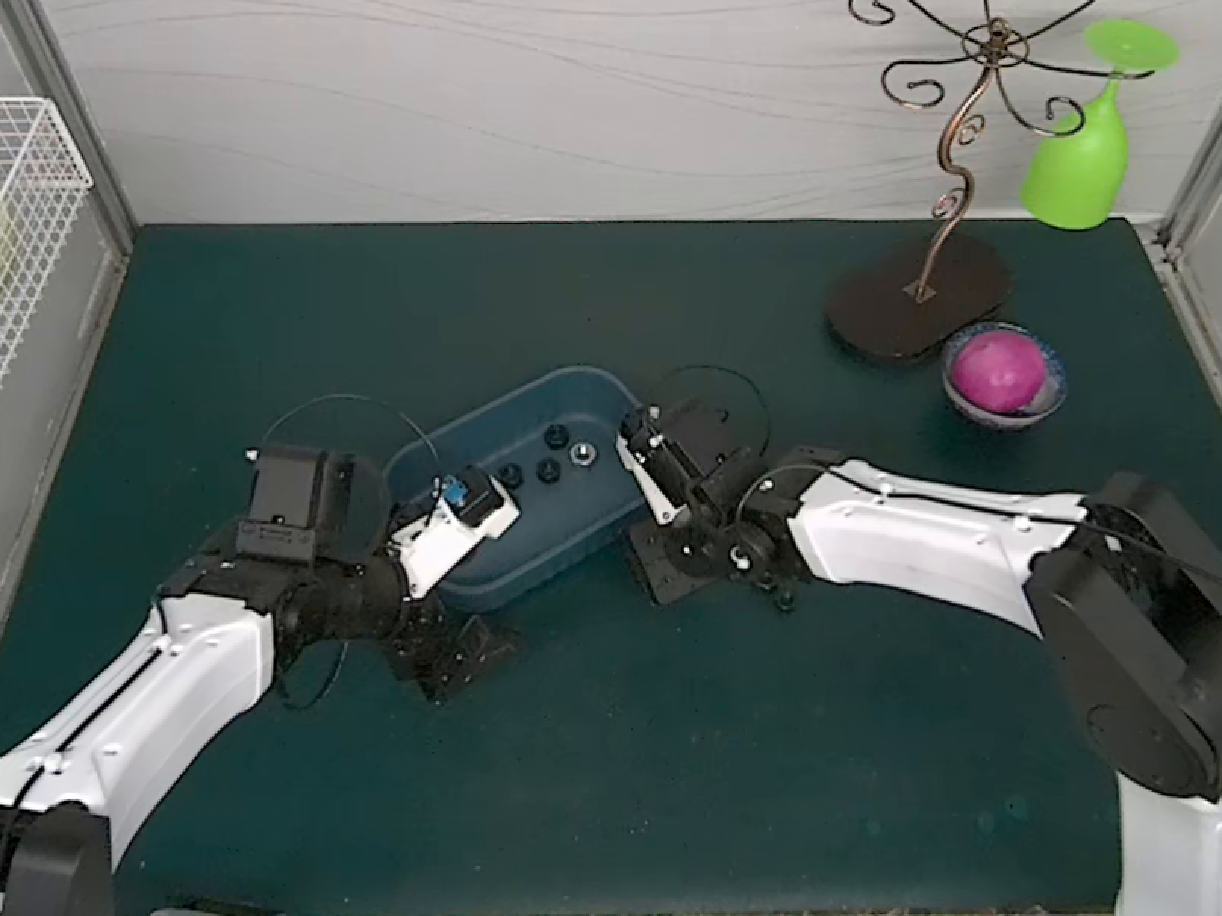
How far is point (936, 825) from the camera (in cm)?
83.9
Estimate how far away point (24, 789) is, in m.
0.454
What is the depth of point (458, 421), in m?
0.987
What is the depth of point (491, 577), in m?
0.887
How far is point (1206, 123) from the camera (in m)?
1.162
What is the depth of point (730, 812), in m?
0.846
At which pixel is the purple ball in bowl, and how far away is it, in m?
(997, 373), 1.023 m
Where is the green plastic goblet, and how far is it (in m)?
(1072, 182), 0.973 m
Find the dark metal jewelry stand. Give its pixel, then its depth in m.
(901, 312), 1.159 m
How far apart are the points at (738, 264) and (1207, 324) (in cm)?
52.2
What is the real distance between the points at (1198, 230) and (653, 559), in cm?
78.3
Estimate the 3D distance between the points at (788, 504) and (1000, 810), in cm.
35.8
